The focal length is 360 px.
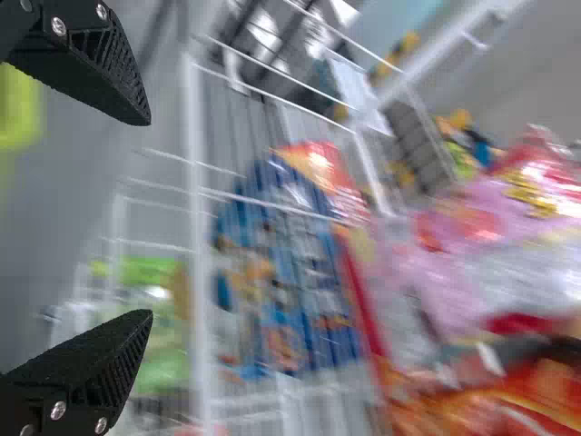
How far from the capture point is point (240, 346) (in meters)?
0.415

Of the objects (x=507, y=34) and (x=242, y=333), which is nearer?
(x=242, y=333)

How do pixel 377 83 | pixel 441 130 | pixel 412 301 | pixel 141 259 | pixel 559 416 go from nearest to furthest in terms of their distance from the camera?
1. pixel 559 416
2. pixel 412 301
3. pixel 141 259
4. pixel 441 130
5. pixel 377 83

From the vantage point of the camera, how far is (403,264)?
290 mm

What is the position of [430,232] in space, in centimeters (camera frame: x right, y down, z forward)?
(11.2, 1.3, 29.4)

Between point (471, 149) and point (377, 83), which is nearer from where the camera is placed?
point (471, 149)

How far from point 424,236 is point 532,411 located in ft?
0.442

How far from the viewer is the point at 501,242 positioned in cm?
26.7

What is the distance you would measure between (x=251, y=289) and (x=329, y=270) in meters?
0.096

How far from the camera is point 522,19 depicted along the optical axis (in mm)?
1336

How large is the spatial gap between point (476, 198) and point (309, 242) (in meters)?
0.179

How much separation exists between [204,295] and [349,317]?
0.190 meters

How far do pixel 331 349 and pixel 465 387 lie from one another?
13.7cm

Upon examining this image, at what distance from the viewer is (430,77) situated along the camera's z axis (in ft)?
5.550

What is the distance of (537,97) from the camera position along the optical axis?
61.20 inches

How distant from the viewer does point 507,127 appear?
1661 millimetres

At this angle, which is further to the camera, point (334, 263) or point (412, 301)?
point (334, 263)

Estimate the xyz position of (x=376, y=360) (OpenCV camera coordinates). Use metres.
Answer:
(0.064, 0.114, 0.281)

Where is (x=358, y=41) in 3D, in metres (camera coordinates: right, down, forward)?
(0.389, -1.071, 2.179)

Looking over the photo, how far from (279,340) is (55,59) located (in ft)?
1.121

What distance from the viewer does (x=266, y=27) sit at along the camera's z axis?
271.8 centimetres

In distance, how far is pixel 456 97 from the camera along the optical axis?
156.4 cm

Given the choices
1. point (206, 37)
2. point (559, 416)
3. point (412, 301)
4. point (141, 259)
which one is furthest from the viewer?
point (141, 259)
